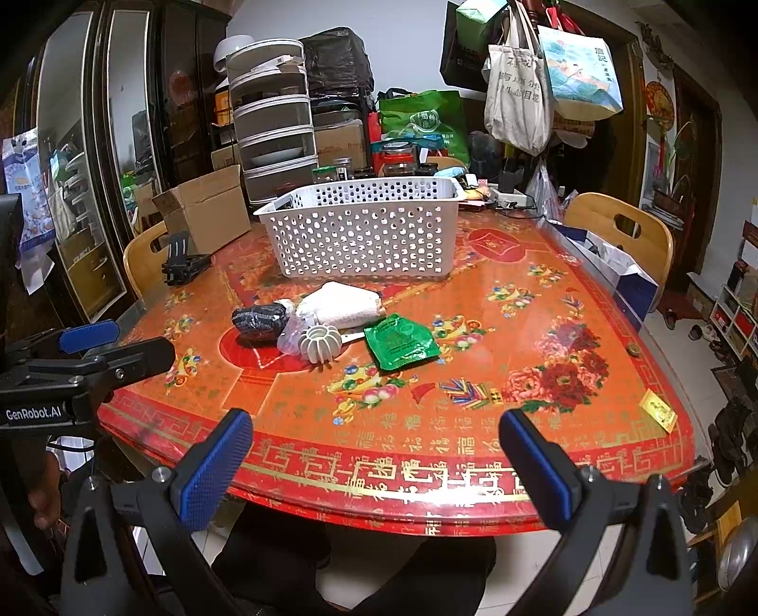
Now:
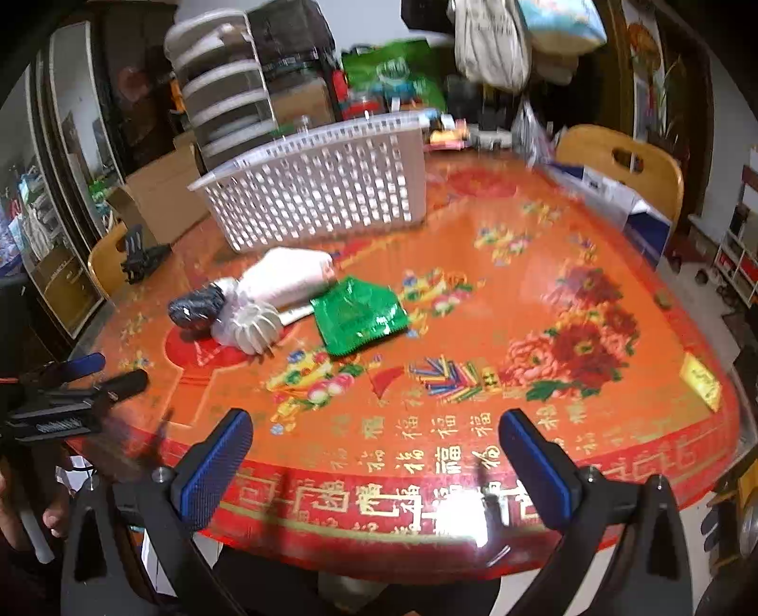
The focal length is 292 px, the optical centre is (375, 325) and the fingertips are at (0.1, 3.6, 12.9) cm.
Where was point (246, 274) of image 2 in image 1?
[306, 299]
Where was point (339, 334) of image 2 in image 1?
[388, 356]
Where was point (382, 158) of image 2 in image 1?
[426, 221]
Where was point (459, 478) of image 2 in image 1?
[473, 458]
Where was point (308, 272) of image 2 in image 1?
[365, 306]
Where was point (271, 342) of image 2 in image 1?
[332, 357]
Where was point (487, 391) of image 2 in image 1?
[493, 403]
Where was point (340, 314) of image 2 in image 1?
[388, 341]
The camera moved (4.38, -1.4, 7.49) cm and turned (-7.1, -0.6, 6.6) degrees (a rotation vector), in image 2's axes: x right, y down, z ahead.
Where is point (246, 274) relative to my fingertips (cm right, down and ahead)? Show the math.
Match in image 1: (306, 299)
Lens distortion: too large to triangulate
Estimated depth ≈ 28.0 cm
Right of the camera ≈ -13.4 cm
Down from the camera ≈ -5.3 cm
From the fingertips = (right, down, depth) - fingertips = (-13.4, -5.3, 28.0) - (0.1, 3.6, 12.9) = (-13.5, -8.9, 15.1) cm
Between the fingers? no
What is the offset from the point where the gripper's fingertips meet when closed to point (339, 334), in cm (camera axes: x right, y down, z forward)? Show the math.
Match in image 1: (388, 356)
Lens distortion: small
With the camera's turn undone = (388, 356) rotated by (7.1, 0.6, -6.6) degrees = (392, 318)
Parallax in x = 392 - 339 = 53 px
Pixels from centre = 392 - 375 = 17 px
Depth = (focal length × move right - pixels from centre × move ahead) / parallax = (292 × 4.38 - 17 × 7.49) / 53 = (1278.96 - 127.33) / 53 = 1151.63 / 53 = 21.7 cm
Right of the camera = (x - centre x) × depth / focal length = (339 - 375) × 21.7 / 292 = -2.7 cm
Down from the camera = (y - centre y) × depth / focal length = (334 - 325) × 21.7 / 292 = 0.7 cm
From the fingertips = (right, down, depth) - fingertips = (-2.7, 0.7, 21.7) - (0.1, 3.6, 12.9) = (-2.8, -2.9, 8.8) cm
Between the fingers? no
